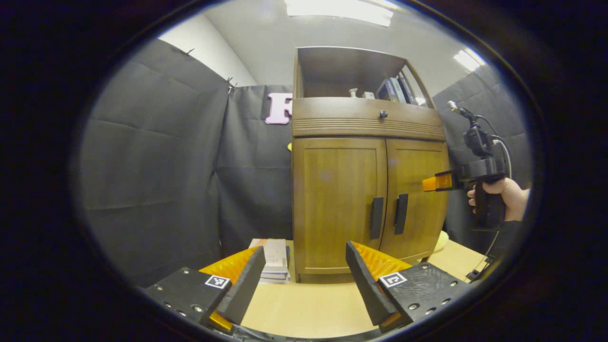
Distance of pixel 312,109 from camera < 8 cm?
no
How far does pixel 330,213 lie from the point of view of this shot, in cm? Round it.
I'd say 17 cm.
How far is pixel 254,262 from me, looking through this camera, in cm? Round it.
Looks like 10 cm.
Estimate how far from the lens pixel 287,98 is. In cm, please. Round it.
Somewhere near 48 cm.
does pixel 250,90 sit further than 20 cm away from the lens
yes
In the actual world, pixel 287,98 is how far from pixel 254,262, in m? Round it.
Looks like 0.54 m.
